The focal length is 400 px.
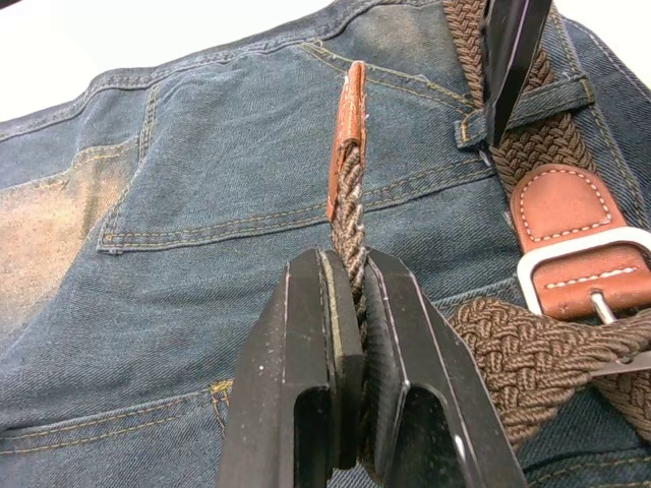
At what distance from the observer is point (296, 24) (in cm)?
22.0

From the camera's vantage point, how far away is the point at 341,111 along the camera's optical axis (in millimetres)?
98

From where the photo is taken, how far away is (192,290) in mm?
167

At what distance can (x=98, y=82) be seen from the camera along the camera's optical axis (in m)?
0.257

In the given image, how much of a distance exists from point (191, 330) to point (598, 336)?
135 millimetres

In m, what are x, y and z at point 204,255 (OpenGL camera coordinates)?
(-0.052, -0.006, -0.174)

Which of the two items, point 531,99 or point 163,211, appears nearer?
point 531,99

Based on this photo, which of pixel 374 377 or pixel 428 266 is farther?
pixel 428 266

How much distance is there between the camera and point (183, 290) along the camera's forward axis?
0.168 metres

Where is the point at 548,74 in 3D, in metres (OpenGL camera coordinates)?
(0.082, 0.061, -0.144)

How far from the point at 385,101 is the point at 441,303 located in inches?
3.75

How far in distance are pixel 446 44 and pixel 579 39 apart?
0.166 ft

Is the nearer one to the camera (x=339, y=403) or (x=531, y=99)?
(x=339, y=403)

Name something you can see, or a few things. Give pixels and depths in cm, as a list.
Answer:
- belt (350, 219): 8.7 cm

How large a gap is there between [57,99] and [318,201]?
236 millimetres

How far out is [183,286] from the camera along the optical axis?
16.9 centimetres

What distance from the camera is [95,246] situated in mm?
187

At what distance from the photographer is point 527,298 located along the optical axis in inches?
4.60
